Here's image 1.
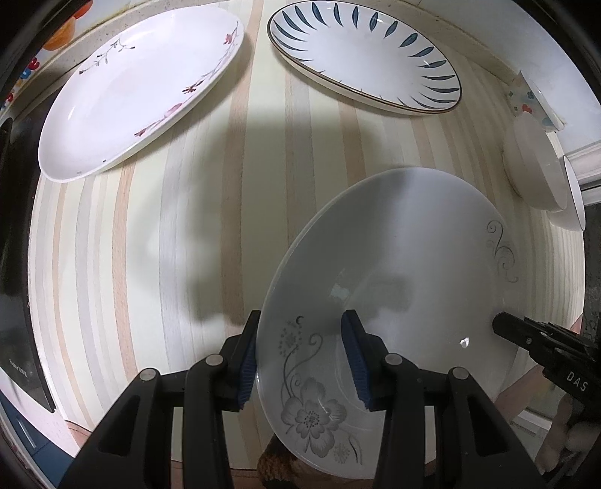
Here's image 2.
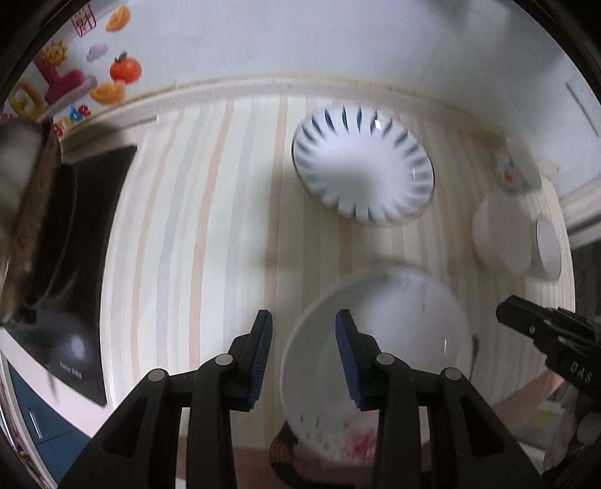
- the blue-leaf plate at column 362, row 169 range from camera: 296mm.
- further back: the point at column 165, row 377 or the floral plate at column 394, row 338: The floral plate at column 394, row 338.
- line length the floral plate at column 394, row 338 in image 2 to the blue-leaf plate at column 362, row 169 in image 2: 223mm.
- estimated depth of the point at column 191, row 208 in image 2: 270mm.
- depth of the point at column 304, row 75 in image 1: 165mm.
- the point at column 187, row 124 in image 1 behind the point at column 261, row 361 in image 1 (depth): 59mm.
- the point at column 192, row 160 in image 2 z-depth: 287mm.
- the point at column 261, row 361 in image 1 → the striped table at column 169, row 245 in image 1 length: 107mm.
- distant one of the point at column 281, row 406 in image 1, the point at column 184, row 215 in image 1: The point at column 184, row 215 in image 1.
